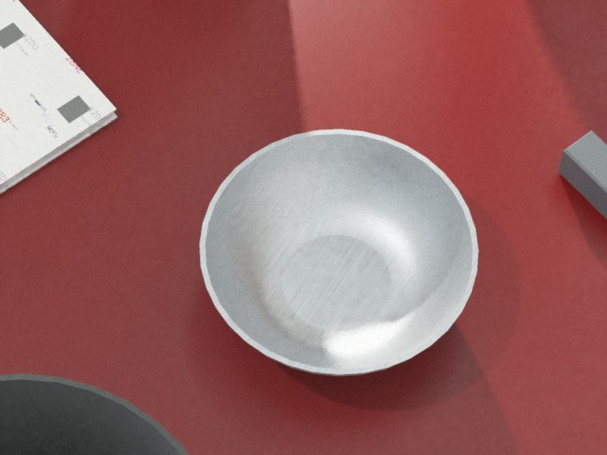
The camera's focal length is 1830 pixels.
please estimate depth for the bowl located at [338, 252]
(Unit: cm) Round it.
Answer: 103 cm
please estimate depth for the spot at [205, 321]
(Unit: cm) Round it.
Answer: 101 cm
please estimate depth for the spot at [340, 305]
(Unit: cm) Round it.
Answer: 101 cm
